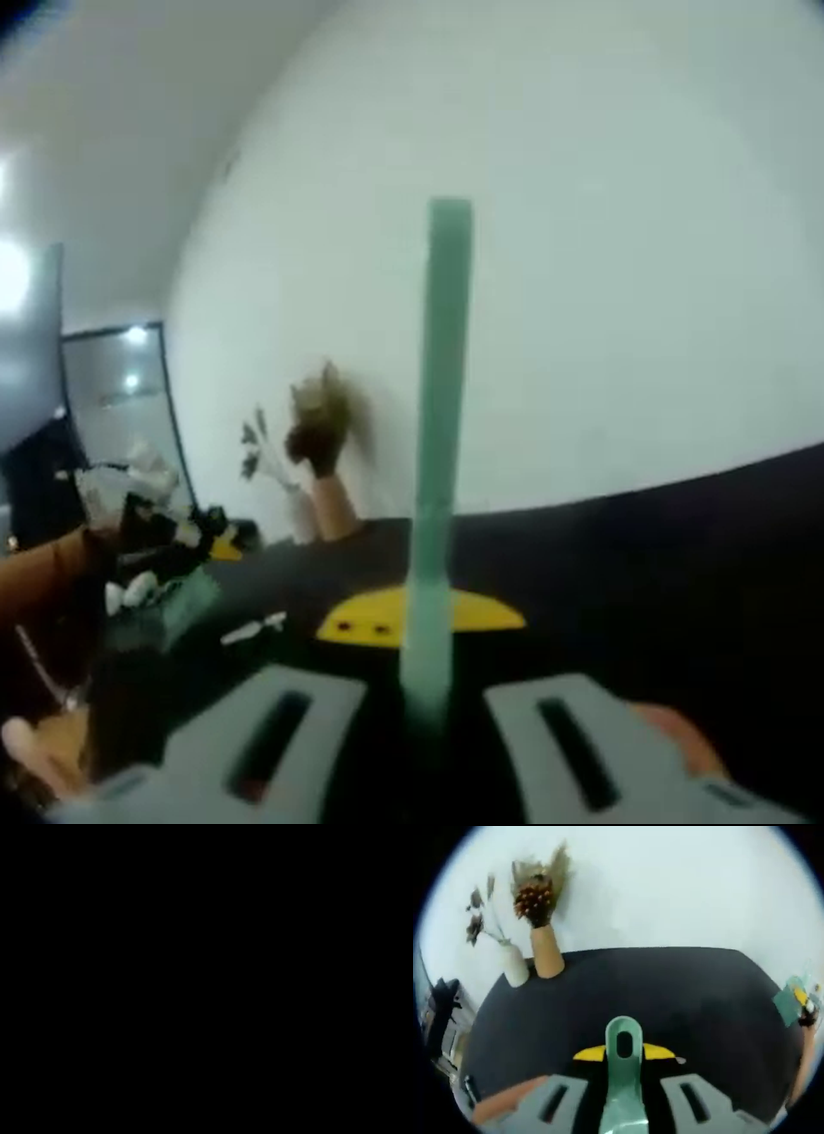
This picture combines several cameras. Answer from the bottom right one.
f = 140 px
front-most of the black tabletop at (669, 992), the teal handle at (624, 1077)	The teal handle
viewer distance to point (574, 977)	339 millimeters
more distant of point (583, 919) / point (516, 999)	Point (583, 919)
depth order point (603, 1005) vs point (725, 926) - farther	Point (725, 926)
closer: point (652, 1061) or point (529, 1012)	Point (652, 1061)
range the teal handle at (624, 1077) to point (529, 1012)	256 millimeters
